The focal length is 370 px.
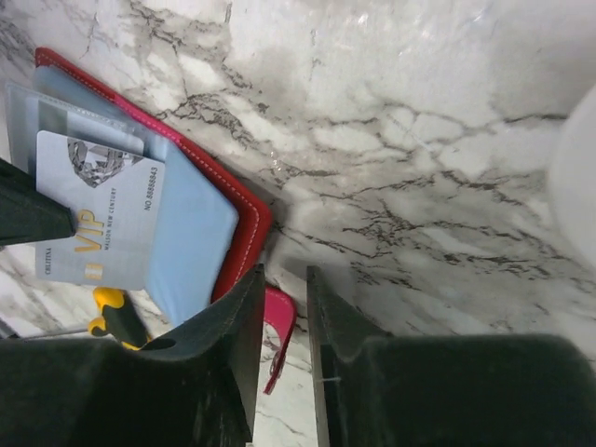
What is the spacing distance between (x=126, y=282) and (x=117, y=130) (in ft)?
0.268

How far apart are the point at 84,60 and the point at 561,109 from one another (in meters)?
0.198

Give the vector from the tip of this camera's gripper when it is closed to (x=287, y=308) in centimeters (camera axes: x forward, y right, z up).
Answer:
(1.4, 0.0, -1.7)

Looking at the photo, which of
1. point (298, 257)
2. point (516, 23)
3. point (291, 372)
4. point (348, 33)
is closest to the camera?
point (516, 23)

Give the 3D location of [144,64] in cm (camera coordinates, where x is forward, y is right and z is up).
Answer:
(15.7, -6.8, 7.0)

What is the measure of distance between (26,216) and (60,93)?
2.43 inches

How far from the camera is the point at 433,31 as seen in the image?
10.0cm

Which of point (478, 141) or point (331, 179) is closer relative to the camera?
point (478, 141)

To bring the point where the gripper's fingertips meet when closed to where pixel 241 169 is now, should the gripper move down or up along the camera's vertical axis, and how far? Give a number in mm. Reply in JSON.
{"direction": "up", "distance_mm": 43}

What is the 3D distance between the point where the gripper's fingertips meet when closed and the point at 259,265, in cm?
1.3

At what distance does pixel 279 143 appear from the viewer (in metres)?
0.138

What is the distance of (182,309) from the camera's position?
188 mm

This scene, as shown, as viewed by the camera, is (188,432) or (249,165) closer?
(188,432)

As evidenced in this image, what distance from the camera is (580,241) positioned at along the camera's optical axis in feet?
0.330

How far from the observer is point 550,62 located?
9.0 centimetres

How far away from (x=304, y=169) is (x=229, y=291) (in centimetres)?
5.3

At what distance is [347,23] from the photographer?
111 mm

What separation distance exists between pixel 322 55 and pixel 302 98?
0.051 ft

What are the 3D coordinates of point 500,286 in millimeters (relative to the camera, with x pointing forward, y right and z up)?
(116, 64, -19)

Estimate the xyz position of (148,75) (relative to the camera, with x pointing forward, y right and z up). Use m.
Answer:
(0.159, -0.067, 0.066)

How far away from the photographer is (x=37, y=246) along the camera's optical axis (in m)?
0.179

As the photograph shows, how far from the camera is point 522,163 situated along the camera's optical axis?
101 mm

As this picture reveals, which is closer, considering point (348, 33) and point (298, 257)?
point (348, 33)

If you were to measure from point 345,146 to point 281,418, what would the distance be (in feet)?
0.507

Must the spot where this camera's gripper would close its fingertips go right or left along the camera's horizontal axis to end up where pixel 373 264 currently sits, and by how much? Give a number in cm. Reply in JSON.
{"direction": "right", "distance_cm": 3.3}

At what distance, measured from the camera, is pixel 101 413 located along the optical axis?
38 millimetres

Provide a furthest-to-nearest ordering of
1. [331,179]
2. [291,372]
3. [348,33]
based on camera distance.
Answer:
[291,372]
[331,179]
[348,33]
